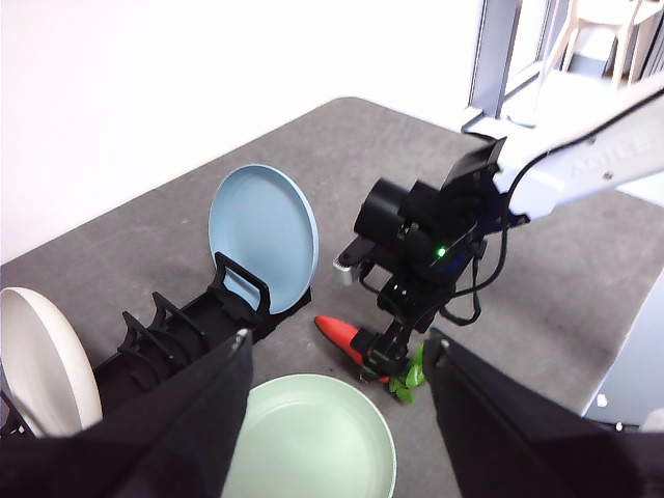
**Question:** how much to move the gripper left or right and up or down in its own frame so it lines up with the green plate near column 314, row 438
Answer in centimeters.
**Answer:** 2.8 cm to the left, 30.8 cm down

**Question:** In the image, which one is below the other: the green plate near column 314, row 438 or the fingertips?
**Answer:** the green plate near column 314, row 438

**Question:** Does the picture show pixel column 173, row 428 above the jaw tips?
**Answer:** no

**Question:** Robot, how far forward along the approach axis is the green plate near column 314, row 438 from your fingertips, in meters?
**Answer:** 0.303 m

